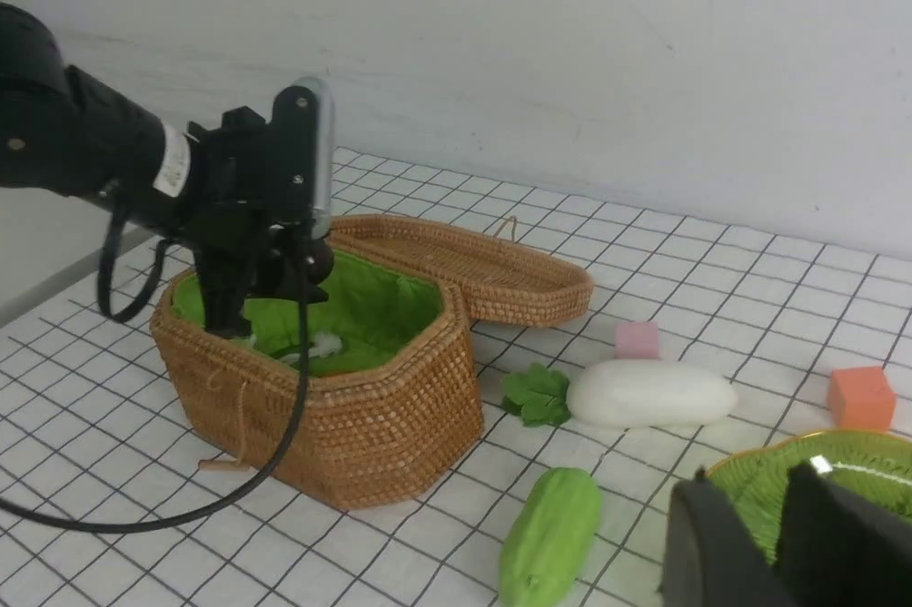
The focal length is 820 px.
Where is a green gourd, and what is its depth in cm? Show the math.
Pixel: (545, 550)
Endpoints: (512, 527), (584, 561)
Size in pixels = √((584 − 512)² + (561 − 527)²) = 80 px
Physical size ≈ 5.0 cm
Distance from the camera = focal length × physical size ÷ size in pixels = 820 × 5.0 ÷ 80 = 51.2 cm
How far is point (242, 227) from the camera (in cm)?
47.3
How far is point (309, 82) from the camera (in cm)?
45.5
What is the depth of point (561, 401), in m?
0.669
